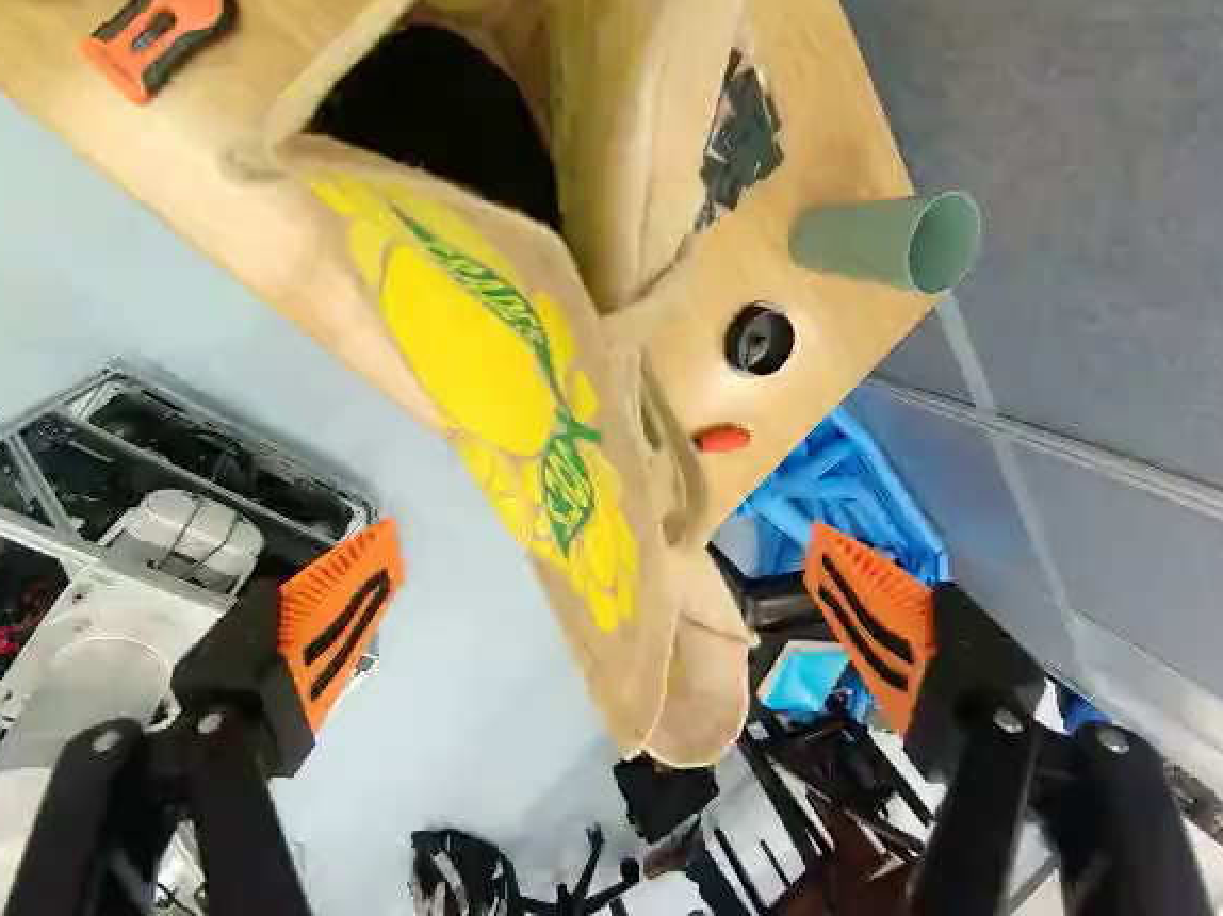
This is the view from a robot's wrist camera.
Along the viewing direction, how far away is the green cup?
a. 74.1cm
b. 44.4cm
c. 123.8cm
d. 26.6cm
b

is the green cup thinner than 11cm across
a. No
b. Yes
b

